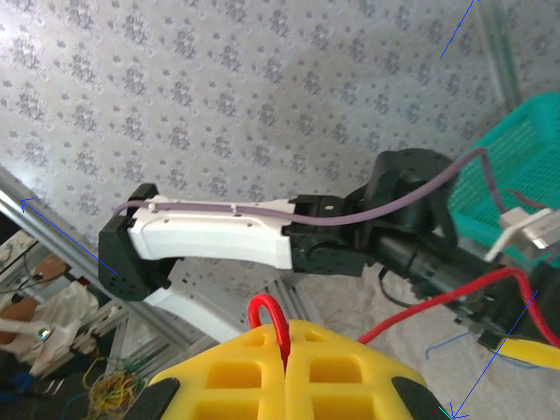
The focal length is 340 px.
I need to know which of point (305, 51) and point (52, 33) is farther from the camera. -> Point (305, 51)
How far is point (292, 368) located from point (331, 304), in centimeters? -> Around 67.5 cm
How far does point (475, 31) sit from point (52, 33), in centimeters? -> Around 84.9 cm
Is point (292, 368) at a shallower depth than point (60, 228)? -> Yes
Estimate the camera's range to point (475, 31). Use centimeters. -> Around 75.7 cm
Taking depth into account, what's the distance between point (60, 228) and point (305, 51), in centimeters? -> Around 61.3 cm
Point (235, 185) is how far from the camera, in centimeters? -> Around 75.7 cm
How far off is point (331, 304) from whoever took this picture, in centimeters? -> Around 71.3 cm
